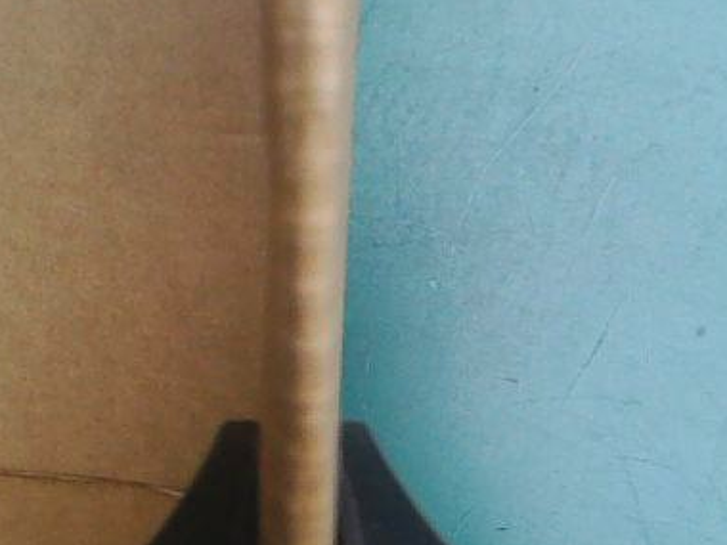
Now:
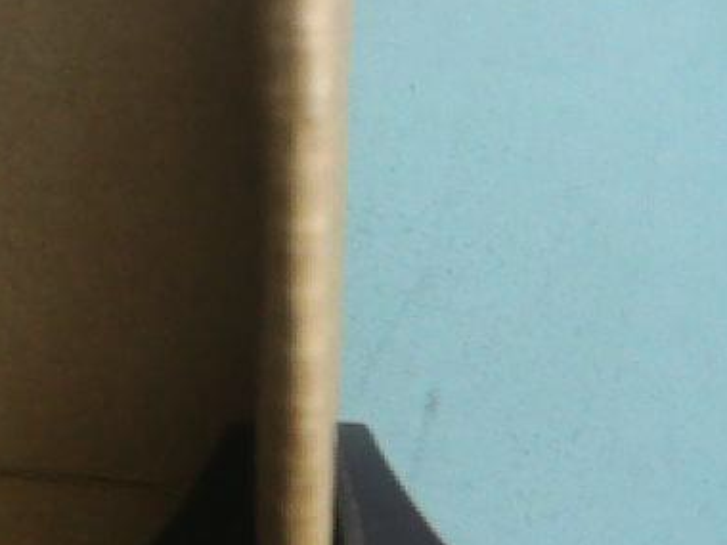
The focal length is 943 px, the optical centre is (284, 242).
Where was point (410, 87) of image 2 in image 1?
out of view
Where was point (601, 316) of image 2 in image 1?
out of view
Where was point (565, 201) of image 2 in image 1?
out of view
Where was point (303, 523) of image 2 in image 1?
moved
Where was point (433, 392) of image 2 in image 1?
out of view
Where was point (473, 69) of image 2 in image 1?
out of view
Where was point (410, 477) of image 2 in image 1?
out of view
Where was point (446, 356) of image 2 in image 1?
out of view
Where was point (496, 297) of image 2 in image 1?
out of view
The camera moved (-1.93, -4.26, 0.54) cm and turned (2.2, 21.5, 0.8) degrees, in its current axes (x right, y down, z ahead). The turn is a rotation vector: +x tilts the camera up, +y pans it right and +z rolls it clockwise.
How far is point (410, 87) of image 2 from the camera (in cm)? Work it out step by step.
In image 1: out of view, so can't triangulate
Estimated depth ≈ 44.9 cm
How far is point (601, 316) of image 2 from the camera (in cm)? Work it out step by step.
In image 1: out of view, so can't triangulate
Estimated depth ≈ 43.8 cm
